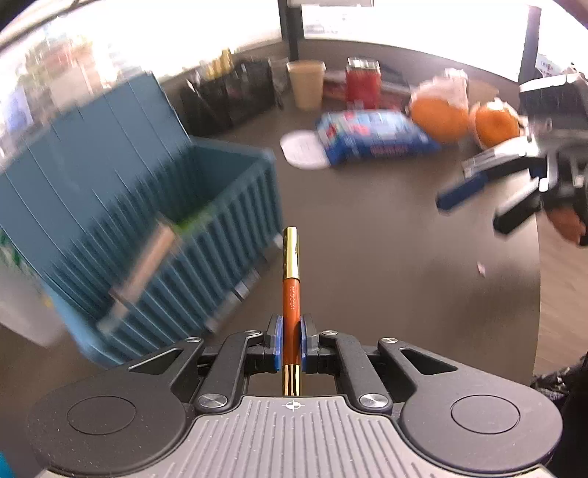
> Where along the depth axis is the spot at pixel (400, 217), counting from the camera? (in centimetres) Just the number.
30
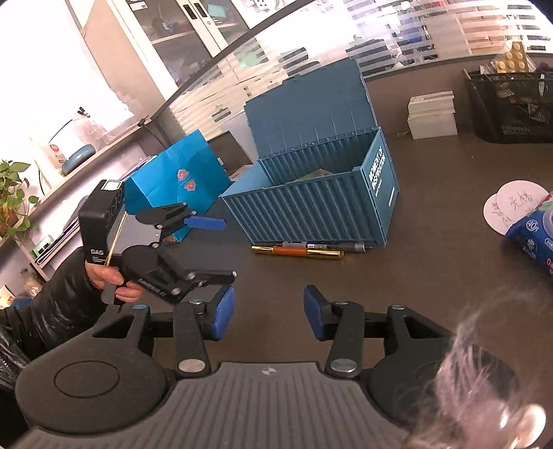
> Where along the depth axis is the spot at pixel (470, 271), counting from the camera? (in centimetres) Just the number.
18
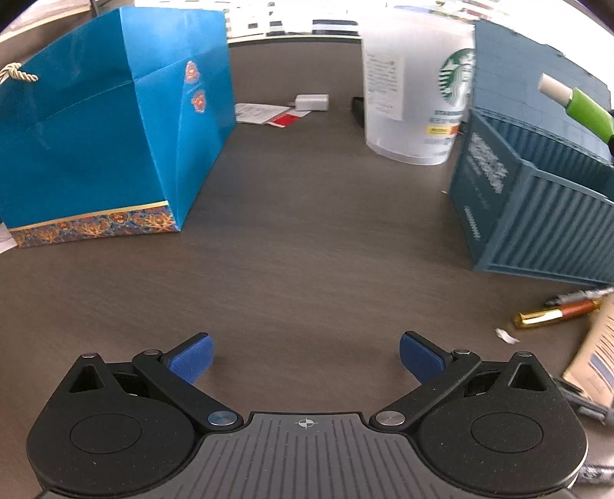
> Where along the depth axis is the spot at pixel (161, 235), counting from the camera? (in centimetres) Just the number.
23
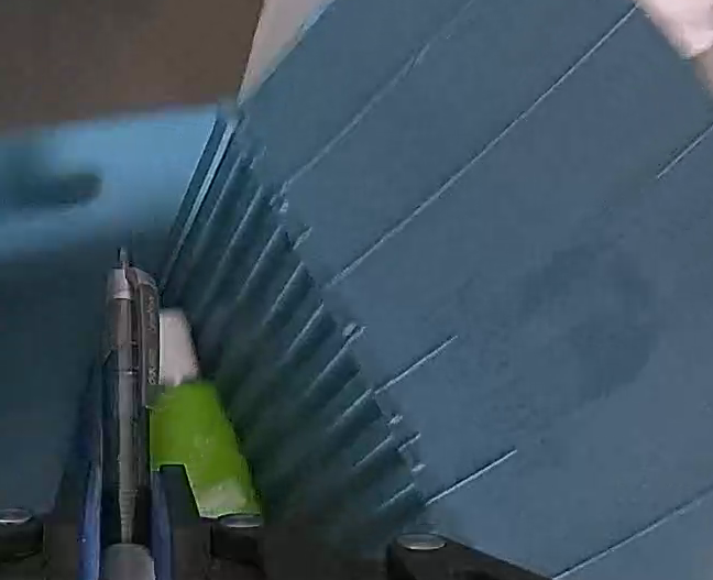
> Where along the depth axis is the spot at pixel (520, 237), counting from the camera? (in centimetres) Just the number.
18
